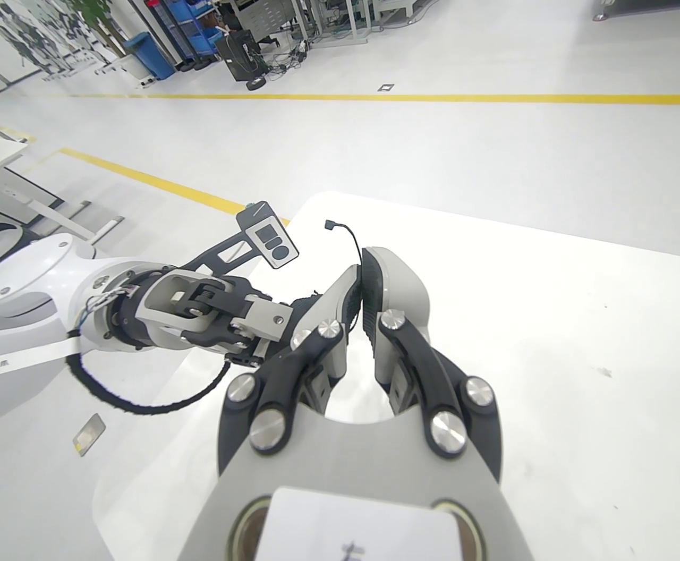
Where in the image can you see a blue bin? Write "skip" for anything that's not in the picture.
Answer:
(150, 56)
